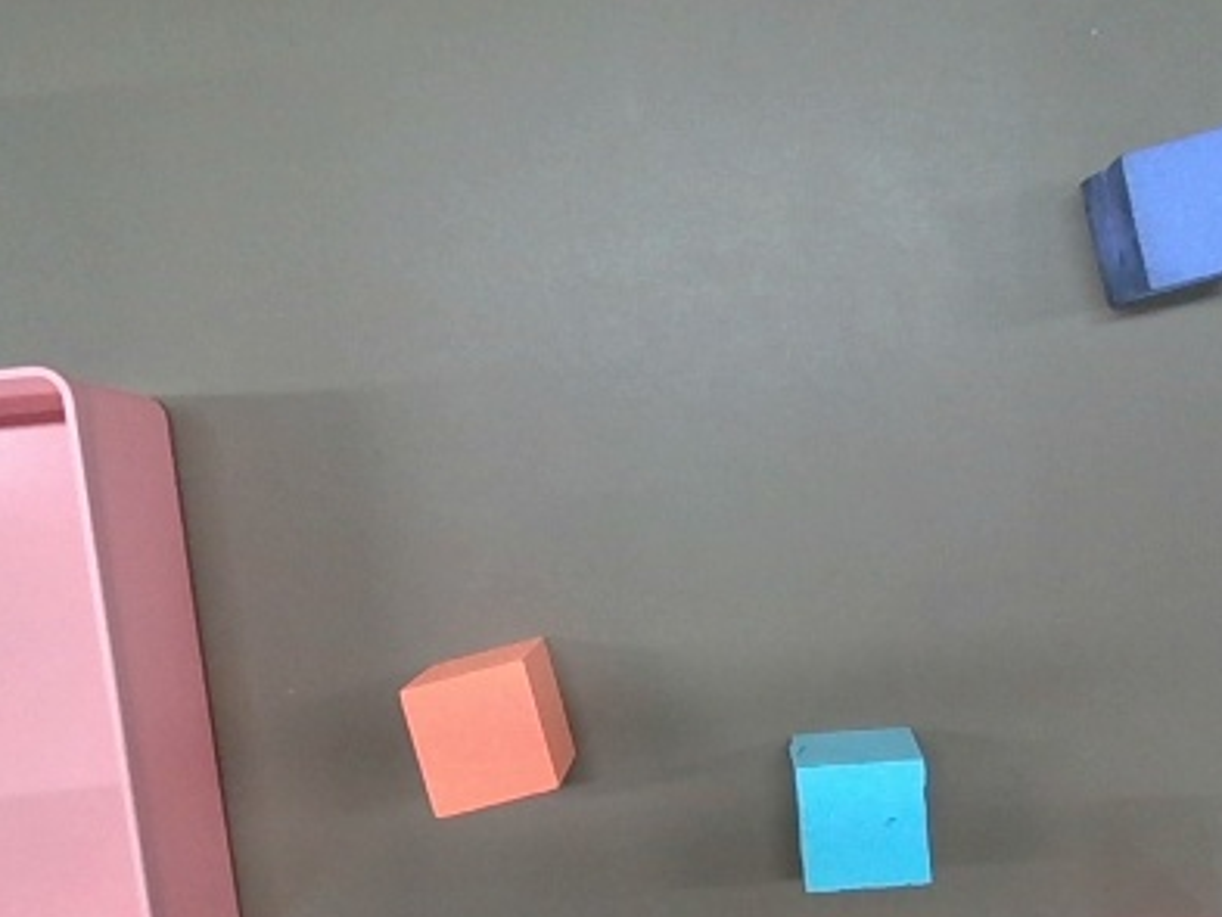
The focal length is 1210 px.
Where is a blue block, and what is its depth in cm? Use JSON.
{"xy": [1180, 212], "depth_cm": 50.8}
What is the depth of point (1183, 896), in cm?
60.6
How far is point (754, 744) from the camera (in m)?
0.603
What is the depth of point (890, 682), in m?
0.597
